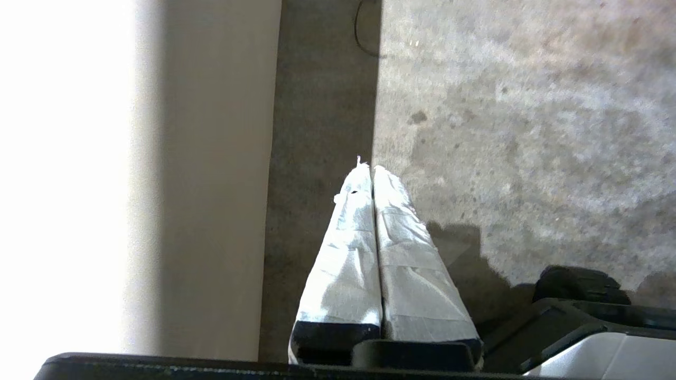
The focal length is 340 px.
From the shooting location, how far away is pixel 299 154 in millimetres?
550

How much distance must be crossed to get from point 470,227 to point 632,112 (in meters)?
0.30

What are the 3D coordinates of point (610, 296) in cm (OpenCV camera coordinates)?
(34.7, 12.7, 43.3)

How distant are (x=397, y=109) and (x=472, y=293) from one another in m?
0.32

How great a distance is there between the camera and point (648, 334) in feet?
1.00

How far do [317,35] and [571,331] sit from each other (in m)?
0.50

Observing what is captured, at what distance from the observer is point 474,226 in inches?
21.64

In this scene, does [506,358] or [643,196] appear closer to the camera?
[506,358]

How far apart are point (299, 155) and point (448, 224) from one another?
263 millimetres

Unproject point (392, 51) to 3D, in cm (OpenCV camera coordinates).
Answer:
(8.6, -22.5, 53.2)

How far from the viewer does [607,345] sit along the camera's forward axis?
30.6cm

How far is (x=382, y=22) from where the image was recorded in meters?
0.53

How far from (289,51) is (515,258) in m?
0.49

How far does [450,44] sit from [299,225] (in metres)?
0.37

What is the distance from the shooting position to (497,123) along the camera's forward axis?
1.755 feet

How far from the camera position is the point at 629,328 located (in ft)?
1.01

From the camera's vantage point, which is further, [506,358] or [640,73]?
[640,73]

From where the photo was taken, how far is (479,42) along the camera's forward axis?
52.6cm

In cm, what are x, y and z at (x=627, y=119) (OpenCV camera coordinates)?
(44.9, -12.0, 52.6)

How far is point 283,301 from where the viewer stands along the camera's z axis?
571mm
